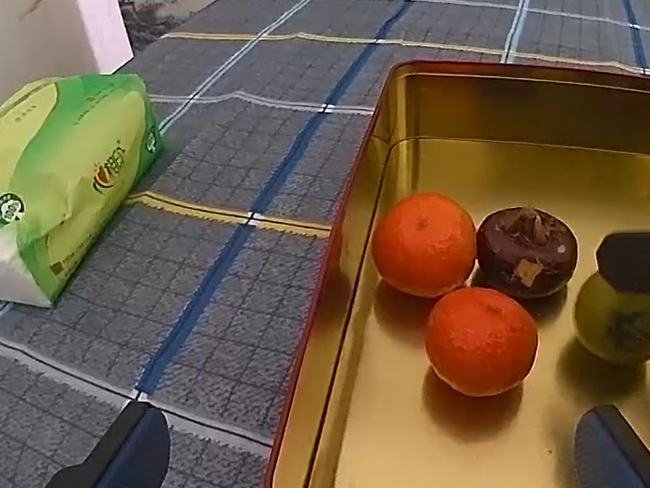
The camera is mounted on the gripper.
Before grasping, the arm should get the tangerine seen at (x=477, y=333) into the image centre. Should the camera yaw right or left? Format: JSON
Answer: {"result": "right"}
Counting pixel rows from the top of the image, which of the tangerine seen at (x=477, y=333) or the dark fruit seen at (x=523, y=246) has the lower row index? Format: JSON
Answer: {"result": "the dark fruit"}
Reading the picture downward from its upper edge, which comes last, the tangerine seen at (x=477, y=333) or the dark fruit seen at (x=523, y=246)? Format: JSON
Answer: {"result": "the tangerine"}
Does the left side of the frame lie nearer to the tangerine seen at (x=477, y=333) than the right side does? Format: JSON
Answer: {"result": "no"}
